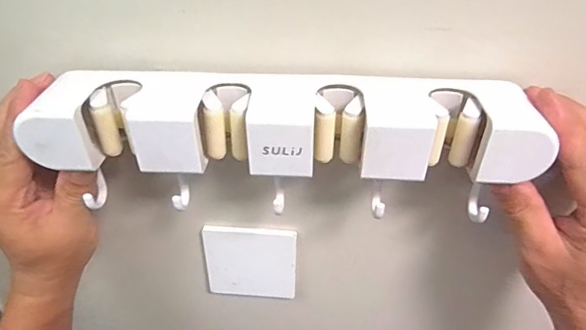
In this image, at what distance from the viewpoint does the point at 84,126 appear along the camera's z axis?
0.843 ft

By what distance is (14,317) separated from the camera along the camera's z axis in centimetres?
32.0

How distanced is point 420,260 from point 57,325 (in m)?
0.309

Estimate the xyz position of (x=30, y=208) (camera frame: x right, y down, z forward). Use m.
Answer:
(-0.182, 0.030, 0.293)

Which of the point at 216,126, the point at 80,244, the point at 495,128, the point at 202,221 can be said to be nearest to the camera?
the point at 495,128

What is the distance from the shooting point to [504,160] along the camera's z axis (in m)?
0.246

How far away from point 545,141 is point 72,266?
33.5 centimetres

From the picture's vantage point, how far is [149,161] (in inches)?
10.31

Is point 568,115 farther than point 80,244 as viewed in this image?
No

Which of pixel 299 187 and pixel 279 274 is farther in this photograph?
pixel 279 274

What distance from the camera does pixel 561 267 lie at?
0.259m

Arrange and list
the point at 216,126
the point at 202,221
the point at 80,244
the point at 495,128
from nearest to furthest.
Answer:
the point at 495,128
the point at 216,126
the point at 80,244
the point at 202,221

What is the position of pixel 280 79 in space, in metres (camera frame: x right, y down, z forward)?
(-0.008, -0.056, 0.275)

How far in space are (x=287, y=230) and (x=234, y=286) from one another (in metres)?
0.093

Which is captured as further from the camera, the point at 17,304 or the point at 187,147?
the point at 17,304

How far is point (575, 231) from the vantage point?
255mm

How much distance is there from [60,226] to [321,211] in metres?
0.198

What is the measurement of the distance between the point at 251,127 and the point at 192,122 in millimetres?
35

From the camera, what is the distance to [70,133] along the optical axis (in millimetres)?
253

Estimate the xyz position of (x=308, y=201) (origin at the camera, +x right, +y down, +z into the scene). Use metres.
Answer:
(0.013, 0.031, 0.354)

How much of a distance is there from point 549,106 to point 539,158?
31mm

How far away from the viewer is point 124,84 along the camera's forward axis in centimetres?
28.3

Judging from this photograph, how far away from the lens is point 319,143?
0.263m
